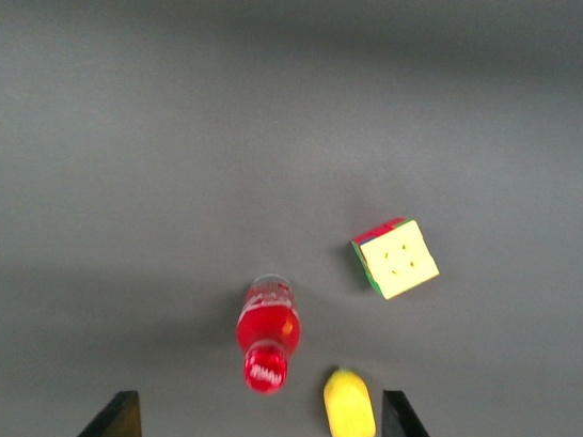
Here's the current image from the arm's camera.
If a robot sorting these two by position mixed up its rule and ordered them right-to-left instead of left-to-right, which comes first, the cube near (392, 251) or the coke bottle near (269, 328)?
the cube
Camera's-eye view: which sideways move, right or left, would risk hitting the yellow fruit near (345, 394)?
right
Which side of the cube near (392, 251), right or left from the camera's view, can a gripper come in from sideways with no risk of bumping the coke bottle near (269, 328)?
right
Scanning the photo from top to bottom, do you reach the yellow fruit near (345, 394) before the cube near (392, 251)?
no
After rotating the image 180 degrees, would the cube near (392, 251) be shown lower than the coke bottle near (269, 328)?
yes
